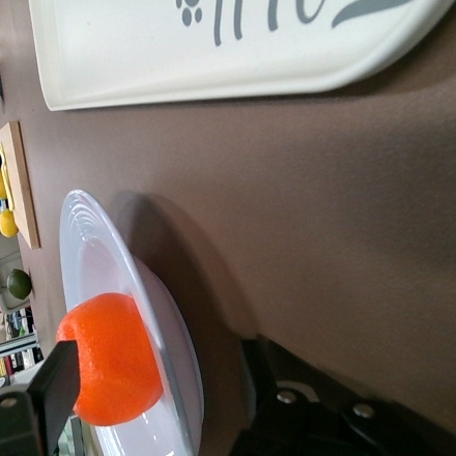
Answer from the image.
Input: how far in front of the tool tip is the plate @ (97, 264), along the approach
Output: 11.5 cm.
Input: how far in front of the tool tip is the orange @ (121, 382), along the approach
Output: 3.2 cm.
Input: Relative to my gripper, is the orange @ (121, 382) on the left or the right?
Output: Left.
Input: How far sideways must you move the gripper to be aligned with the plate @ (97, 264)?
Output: 4.8 cm to the left.
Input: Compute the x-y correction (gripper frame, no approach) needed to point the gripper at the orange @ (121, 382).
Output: 2.0 cm to the left and 3.1 cm down.
